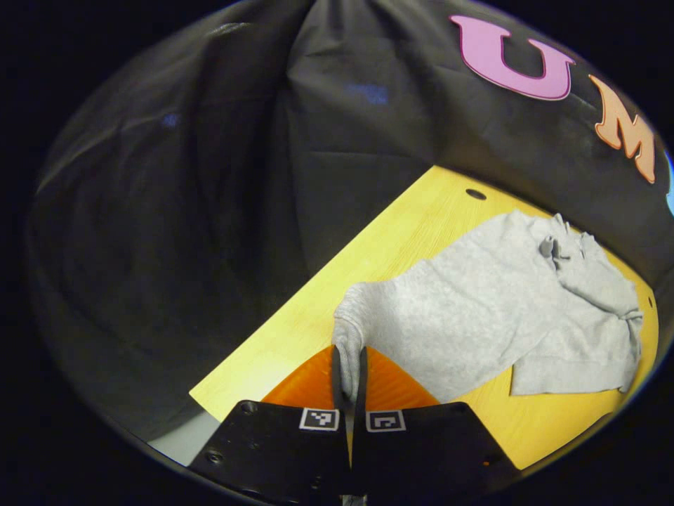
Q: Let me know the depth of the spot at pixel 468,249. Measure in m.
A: 0.27 metres
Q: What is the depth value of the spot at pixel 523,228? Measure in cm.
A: 28 centimetres
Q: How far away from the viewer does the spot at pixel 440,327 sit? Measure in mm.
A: 181 millimetres
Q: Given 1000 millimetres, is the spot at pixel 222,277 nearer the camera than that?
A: yes
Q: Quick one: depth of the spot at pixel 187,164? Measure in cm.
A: 30 centimetres
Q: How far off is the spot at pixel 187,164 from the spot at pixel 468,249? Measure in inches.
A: 19 inches
